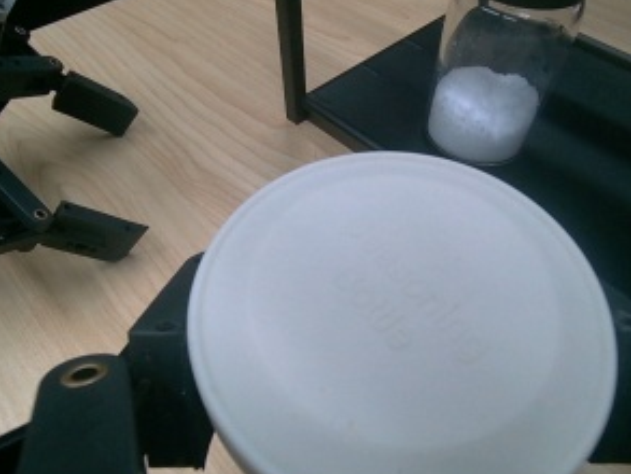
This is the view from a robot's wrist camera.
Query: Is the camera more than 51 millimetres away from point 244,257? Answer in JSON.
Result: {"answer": true}
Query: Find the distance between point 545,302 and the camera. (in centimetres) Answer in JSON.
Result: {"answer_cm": 7.0}
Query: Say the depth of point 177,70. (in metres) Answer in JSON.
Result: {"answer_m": 0.324}
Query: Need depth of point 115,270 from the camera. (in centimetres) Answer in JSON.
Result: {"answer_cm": 22.2}
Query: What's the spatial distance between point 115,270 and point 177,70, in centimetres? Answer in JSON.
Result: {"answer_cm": 16.5}
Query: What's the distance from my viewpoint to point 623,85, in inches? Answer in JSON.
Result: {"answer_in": 11.6}
